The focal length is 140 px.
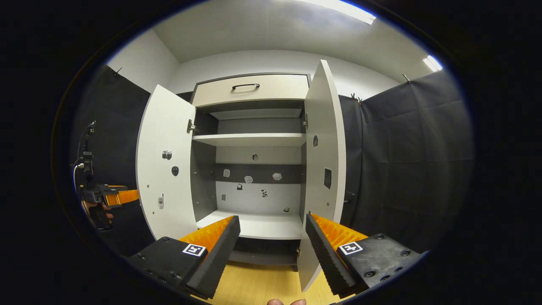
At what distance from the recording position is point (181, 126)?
1.212 ft

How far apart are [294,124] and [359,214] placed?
0.911m

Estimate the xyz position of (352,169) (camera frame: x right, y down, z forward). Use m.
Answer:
(0.576, 0.109, 0.849)

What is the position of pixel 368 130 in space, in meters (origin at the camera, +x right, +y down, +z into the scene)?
(0.709, -0.209, 0.795)

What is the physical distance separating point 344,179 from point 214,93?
1.625ft

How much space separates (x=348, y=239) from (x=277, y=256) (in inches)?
25.20

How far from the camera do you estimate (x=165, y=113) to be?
0.283 m

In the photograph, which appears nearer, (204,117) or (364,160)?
(204,117)

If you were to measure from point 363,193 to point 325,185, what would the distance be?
863 millimetres

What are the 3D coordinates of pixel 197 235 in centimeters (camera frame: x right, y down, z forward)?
(-6.4, 7.7, 8.3)

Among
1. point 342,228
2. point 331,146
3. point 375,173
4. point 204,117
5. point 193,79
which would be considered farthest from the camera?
point 193,79

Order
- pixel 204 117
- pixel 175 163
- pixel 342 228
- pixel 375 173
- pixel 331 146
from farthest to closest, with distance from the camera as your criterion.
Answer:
pixel 375 173 → pixel 204 117 → pixel 175 163 → pixel 331 146 → pixel 342 228

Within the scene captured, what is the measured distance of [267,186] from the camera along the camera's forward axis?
0.668 m

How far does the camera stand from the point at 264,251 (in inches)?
19.36

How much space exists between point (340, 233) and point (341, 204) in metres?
0.103

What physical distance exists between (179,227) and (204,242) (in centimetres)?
42.2

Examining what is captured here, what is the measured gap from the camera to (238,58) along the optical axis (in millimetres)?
1076

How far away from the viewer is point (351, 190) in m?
0.850

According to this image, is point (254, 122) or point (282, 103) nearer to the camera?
point (282, 103)

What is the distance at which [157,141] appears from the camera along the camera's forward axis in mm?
269

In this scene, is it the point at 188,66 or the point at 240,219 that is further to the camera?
the point at 188,66

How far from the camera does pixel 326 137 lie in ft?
0.756

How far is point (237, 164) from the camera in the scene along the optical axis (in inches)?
26.50
